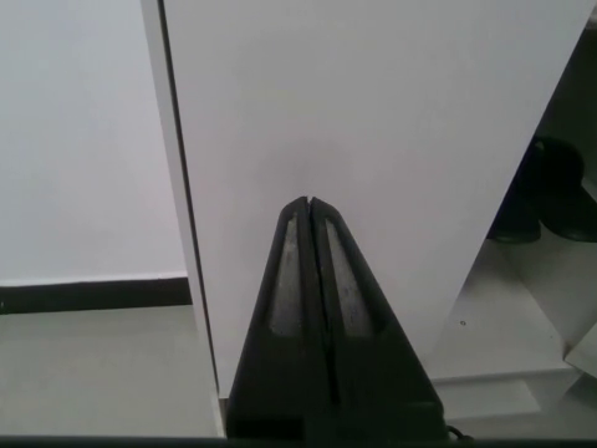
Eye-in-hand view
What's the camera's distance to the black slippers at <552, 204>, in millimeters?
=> Somewhere near 471 millimeters.
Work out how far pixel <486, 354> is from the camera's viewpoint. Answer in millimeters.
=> It's roughly 578 millimeters from the lens.
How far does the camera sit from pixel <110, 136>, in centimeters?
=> Somewhere near 54.6 centimeters.
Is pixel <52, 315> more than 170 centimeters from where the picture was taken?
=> No
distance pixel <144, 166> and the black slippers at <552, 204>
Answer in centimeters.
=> Roughly 52.5 centimeters in a straight line.
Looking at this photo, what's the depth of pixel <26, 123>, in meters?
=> The camera is 0.521 meters from pixel <26, 123>.
